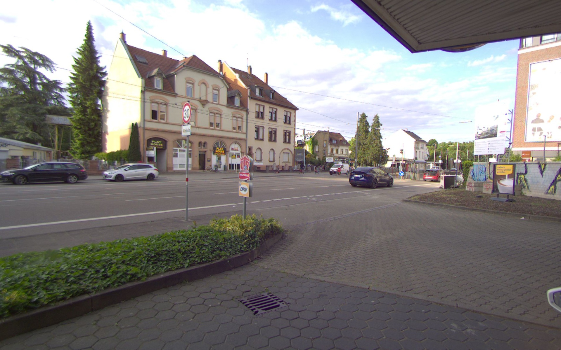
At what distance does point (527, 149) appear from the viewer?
3210 centimetres

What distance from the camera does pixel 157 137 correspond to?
3433 centimetres

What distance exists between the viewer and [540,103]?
31.3 metres

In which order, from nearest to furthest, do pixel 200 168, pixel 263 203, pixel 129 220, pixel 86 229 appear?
pixel 86 229 < pixel 129 220 < pixel 263 203 < pixel 200 168

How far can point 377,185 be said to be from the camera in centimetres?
2287

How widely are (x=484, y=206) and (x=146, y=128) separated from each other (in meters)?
32.9

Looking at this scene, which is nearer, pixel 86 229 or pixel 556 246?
pixel 556 246

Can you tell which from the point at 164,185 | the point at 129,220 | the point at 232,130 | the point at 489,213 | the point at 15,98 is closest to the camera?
the point at 129,220

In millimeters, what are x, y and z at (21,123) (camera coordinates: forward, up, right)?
(55492, 9911, -50369)

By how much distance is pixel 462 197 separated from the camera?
12.4m

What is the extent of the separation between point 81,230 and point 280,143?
45.0 meters

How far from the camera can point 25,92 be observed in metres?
60.5

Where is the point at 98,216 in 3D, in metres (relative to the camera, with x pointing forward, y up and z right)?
(8.95, -1.17, -5.72)

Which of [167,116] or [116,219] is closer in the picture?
[116,219]

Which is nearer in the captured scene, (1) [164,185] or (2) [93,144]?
(1) [164,185]

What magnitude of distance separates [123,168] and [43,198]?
1345 cm

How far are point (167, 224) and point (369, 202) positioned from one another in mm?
8702

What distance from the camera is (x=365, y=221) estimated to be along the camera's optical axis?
8.70 meters

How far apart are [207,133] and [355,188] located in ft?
82.3

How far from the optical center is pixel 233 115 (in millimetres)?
42849

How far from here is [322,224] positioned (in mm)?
8287

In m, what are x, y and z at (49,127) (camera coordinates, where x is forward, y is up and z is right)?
(59.19, 9.74, -47.99)

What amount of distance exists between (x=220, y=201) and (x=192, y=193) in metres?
2.62
